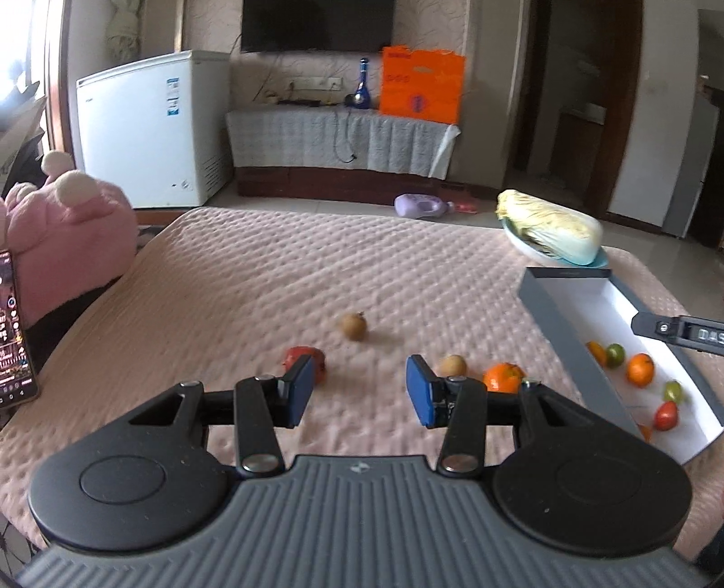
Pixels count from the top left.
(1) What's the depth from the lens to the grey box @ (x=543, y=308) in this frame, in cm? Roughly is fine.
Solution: Approx. 35cm.
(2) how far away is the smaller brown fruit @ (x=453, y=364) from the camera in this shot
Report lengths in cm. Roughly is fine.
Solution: Approx. 29cm.
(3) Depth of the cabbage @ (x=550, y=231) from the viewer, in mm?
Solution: Approx. 484mm.
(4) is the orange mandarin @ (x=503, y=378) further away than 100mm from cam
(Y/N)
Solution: Y.
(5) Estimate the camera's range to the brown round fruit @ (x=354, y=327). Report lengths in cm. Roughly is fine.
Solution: Approx. 32cm.
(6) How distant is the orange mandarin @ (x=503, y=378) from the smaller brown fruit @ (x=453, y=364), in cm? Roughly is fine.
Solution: Approx. 5cm.
